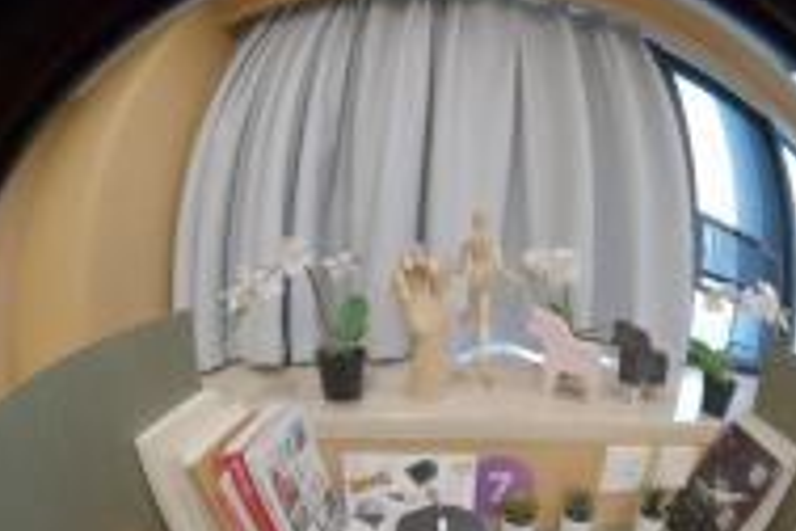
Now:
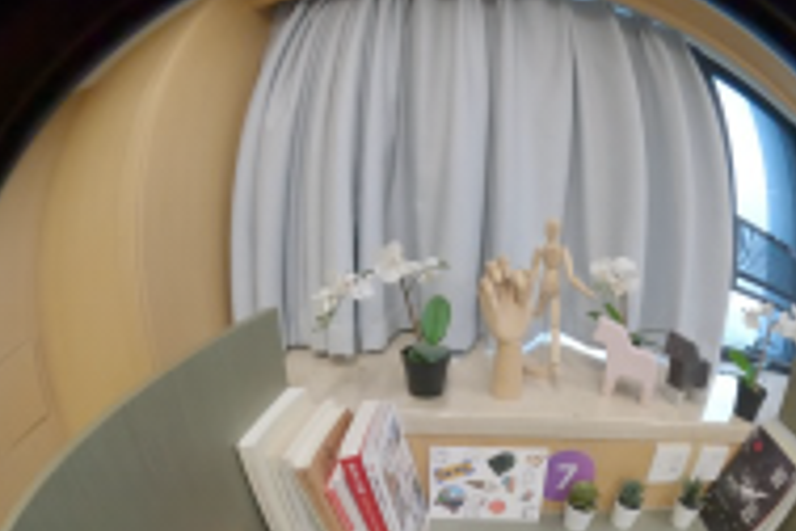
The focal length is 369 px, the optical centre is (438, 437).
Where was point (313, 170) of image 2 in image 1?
[251, 181]
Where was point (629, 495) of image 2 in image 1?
[577, 506]
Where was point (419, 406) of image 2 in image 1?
[331, 410]
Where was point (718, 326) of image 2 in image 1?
[681, 328]
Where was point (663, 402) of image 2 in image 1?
[614, 401]
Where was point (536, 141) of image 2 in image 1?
[476, 141]
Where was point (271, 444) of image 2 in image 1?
[169, 443]
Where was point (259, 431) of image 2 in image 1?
[157, 429]
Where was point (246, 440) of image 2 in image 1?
[144, 437]
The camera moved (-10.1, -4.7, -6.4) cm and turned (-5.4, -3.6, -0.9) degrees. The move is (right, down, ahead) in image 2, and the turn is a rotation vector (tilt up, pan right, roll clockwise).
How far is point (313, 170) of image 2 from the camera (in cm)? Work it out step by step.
Match in image 1: (251, 181)
Lens distortion: too large to triangulate
Estimated depth ≈ 64.4 cm
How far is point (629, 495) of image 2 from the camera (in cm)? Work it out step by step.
Match in image 1: (577, 506)
Lens distortion: too large to triangulate
Estimated depth ≈ 64.0 cm
